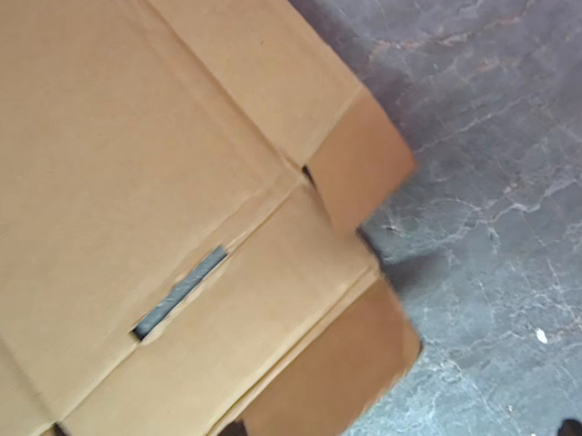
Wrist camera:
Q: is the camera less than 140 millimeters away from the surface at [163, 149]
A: no
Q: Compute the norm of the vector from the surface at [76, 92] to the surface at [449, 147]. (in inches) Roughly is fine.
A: 8
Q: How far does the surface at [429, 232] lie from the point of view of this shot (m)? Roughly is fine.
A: 0.19
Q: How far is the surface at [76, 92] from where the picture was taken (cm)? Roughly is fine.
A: 25
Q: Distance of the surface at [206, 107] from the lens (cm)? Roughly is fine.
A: 23
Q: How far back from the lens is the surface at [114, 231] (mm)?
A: 238
